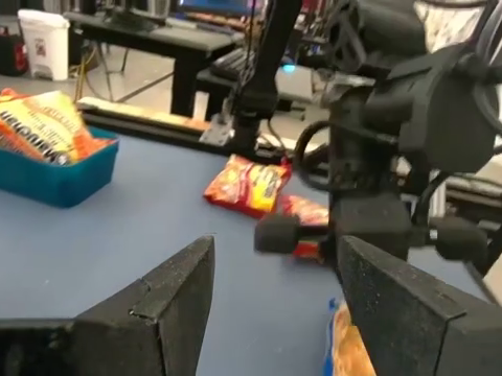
Jaw opening for the packet at column 243, row 189, in cm? No need to be exact. Leave out the unit.
10

What depth does the camera see the packet at column 243, row 189 at, in cm? No need to be exact. Leave out the unit.
50

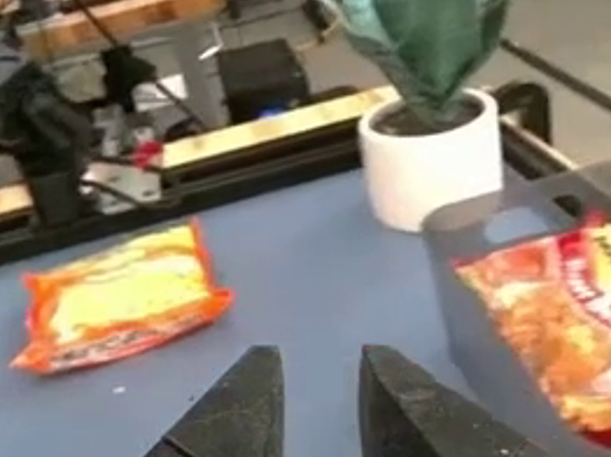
What depth does the camera see the packet at column 131, row 297 at, in cm? No need to be exact. Leave out the unit.
49

